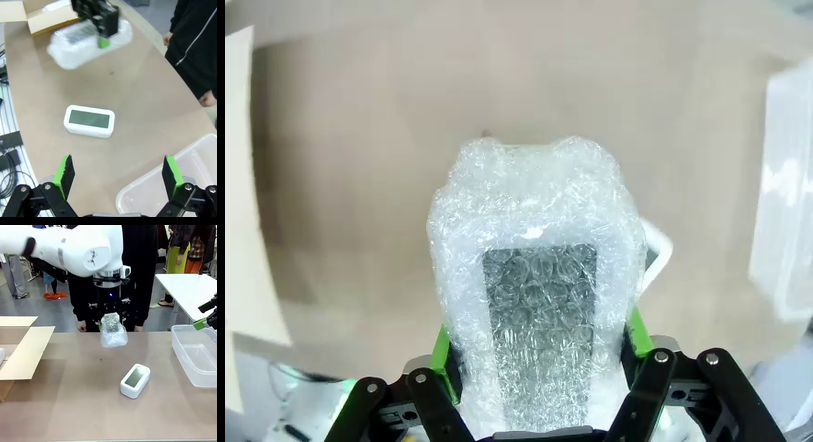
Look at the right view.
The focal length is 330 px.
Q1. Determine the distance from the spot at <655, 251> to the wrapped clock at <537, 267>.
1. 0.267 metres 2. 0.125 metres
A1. 1

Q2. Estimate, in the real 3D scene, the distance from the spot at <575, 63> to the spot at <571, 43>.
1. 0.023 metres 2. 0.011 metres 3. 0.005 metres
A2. 1

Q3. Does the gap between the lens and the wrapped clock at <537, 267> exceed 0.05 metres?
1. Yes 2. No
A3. 1

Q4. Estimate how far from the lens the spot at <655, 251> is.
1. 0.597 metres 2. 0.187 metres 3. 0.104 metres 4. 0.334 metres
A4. 4

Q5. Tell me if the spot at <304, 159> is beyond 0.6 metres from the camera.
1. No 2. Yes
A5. 1

